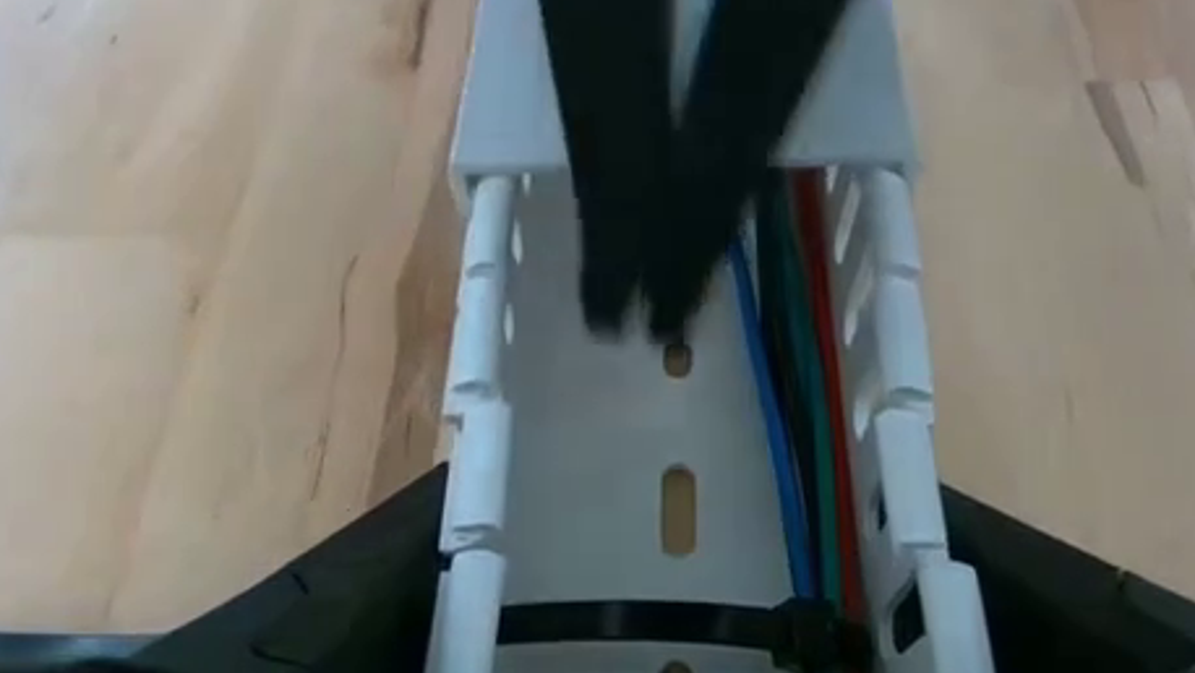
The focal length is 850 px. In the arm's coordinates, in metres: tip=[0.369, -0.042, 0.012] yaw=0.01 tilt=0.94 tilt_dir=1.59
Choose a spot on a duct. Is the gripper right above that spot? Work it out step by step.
Duct: pixel (478, 356)
Where the gripper would land: (681, 540)
Offset right in the picture ≈ -0.023 m
Offset up in the picture ≈ 0.005 m
Picture right, in the arm's axes = (cos(yaw), sin(yaw)) = (cos(0.01), sin(0.01)) = (1.000, 0.010)
Picture up, in the arm's axes = (-sin(yaw), cos(yaw)) = (-0.010, 1.000)
Move = offset right × picture right + offset up × picture up = -0.023 × (1.000, 0.010) + 0.005 × (-0.010, 1.000) = (-0.023, 0.005) m
Goal = tip + move = (0.369, -0.042) + (-0.023, 0.005) = (0.346, -0.037) m
Distance to move = √((-0.023)² + 0.005²) = 0.024 m
Lined up (within 0.02 m)? 0.024 ≥ 0.02, so no
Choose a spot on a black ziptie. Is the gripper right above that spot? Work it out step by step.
Black ziptie: pixel (604, 629)
Where the gripper would land: (681, 540)
Offset right in the picture ≈ -0.011 m
Offset up in the picture ≈ -0.013 m
Picture right, in the arm's axes = (cos(yaw), sin(yaw)) = (cos(0.01), sin(0.01)) = (1.000, 0.010)
Picture up, in the arm's axes = (-sin(yaw), cos(yaw)) = (-0.010, 1.000)
Move = offset right × picture right + offset up × picture up = -0.011 × (1.000, 0.010) + (-0.013) × (-0.010, 1.000) = (-0.011, -0.013) m
Goal = tip + move = (0.369, -0.042) + (-0.011, -0.013) = (0.358, -0.055) m
Distance to move = √((-0.011)² + (-0.013)²) = 0.017 m
Lined up (within 0.02 m)? 0.017 < 0.02, so yes
